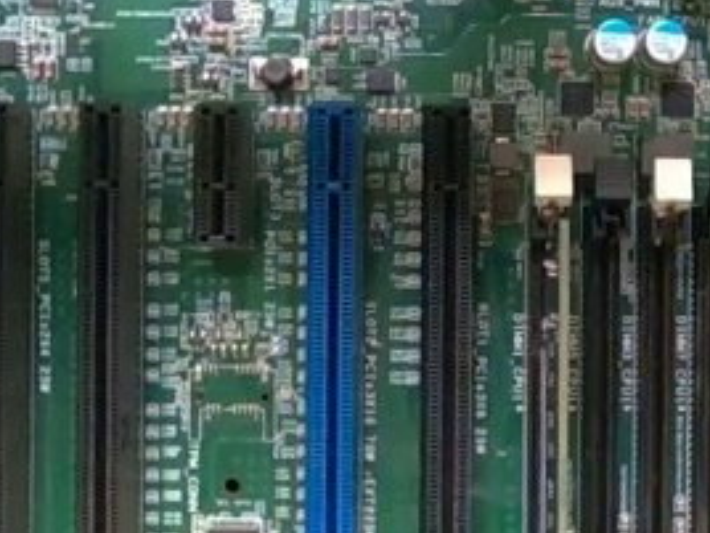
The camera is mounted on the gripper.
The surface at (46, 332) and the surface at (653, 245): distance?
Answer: 11.3 centimetres
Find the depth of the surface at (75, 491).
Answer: 19.8 centimetres
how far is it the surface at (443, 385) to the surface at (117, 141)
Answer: 7.3 centimetres
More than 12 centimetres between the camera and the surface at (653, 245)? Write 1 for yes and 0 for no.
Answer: 1
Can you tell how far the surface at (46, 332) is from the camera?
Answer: 20.1 centimetres
